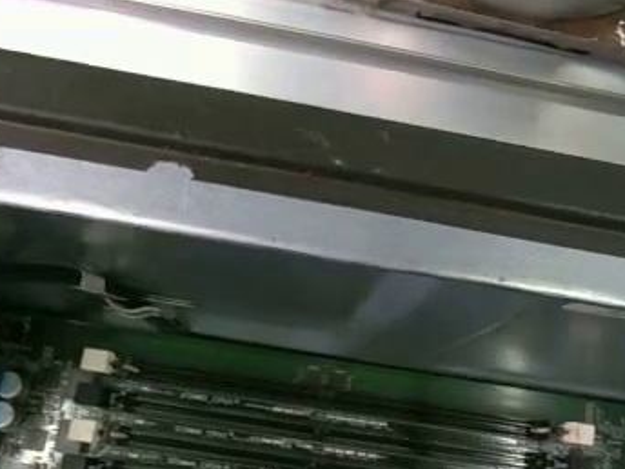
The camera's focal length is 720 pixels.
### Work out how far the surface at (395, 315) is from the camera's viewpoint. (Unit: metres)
Approximately 0.170 m.

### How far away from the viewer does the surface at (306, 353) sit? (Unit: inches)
Approximately 9.0 in.

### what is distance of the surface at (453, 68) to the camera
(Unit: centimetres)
Approximately 28.4 cm.

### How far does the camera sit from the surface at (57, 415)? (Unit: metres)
Approximately 0.218 m.

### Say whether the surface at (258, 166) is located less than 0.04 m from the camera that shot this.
No.

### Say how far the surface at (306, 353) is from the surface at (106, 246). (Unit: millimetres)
Approximately 90 mm.

